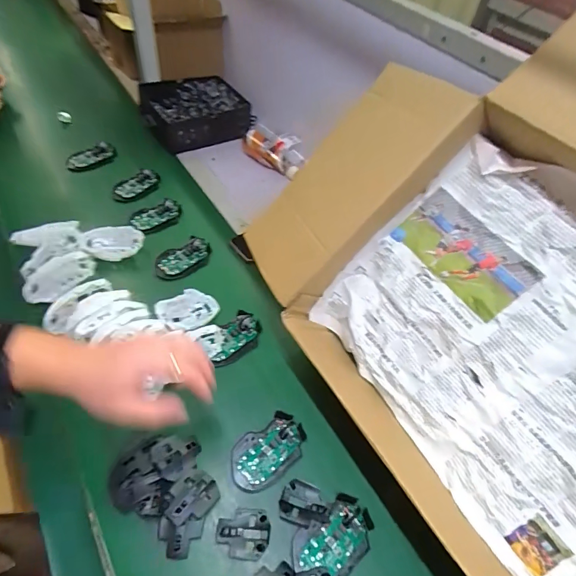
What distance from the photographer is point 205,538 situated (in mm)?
473

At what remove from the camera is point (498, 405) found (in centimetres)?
45.6

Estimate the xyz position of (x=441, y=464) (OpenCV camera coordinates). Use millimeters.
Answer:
(194, 223, 479)

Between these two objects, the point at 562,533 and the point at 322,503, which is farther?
the point at 322,503

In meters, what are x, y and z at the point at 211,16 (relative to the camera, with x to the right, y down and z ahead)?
(-0.205, -0.726, 1.014)

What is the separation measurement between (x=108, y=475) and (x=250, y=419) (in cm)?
22.9

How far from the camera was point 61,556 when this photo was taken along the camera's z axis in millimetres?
456

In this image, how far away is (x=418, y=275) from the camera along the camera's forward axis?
20.29 inches

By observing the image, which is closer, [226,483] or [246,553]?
[246,553]

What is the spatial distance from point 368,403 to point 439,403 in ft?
0.295

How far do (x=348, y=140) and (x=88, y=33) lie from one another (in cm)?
140.5

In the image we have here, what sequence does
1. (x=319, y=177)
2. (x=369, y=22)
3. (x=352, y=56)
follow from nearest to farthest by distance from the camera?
(x=319, y=177), (x=369, y=22), (x=352, y=56)

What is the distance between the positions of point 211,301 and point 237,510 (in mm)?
330

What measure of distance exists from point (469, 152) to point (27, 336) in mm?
537

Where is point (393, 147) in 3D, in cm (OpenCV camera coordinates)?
(16.4, -21.8, 59.0)

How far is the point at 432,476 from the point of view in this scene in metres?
0.466

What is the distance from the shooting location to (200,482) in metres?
0.494

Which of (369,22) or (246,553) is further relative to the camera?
(369,22)

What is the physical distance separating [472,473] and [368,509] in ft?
0.478

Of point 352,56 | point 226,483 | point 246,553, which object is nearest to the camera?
point 246,553

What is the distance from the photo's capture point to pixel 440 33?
1.837 feet

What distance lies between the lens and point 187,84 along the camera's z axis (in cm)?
100.0

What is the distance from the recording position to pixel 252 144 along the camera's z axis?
940 mm
